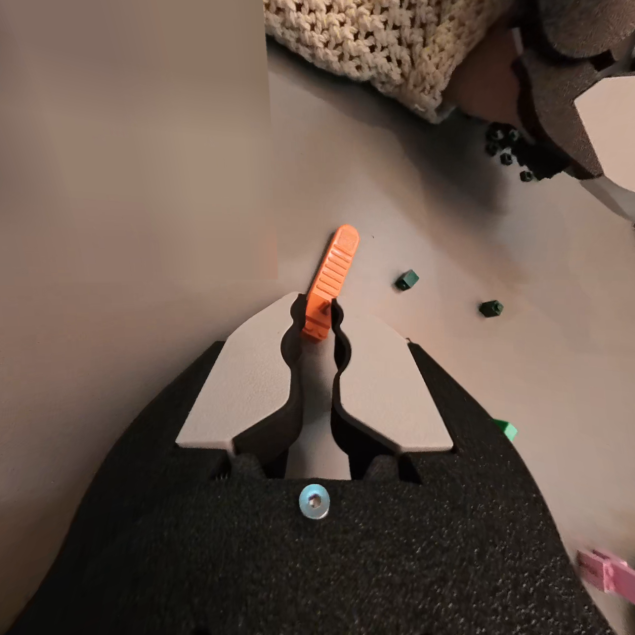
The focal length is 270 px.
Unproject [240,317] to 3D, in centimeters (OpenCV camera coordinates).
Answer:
(-4.0, 0.0, 13.9)

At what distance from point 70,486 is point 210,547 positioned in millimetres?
110

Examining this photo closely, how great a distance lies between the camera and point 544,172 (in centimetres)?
16.3

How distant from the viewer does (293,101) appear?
167 mm

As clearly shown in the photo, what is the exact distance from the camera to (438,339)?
174mm

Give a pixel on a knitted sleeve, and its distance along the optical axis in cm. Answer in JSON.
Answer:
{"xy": [378, 44], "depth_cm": 15.4}

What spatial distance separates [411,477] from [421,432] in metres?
0.01

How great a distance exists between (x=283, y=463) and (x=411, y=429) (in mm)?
91

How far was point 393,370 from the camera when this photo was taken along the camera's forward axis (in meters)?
0.08

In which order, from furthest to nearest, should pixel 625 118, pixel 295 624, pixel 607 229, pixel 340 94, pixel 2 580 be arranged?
pixel 607 229 > pixel 340 94 > pixel 625 118 > pixel 2 580 > pixel 295 624

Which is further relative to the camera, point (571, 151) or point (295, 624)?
point (571, 151)

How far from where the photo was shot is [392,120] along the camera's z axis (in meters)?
0.19

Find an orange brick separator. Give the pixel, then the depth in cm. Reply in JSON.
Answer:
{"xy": [335, 271], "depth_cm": 15.1}

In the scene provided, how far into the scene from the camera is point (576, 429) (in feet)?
0.65

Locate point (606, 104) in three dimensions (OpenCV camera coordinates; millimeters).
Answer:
(137, -101, 126)

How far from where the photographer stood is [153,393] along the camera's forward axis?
0.12 m

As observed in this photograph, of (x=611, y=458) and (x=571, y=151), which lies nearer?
(x=571, y=151)

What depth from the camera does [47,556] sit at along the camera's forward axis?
0.339ft

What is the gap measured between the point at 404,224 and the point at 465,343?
0.295ft
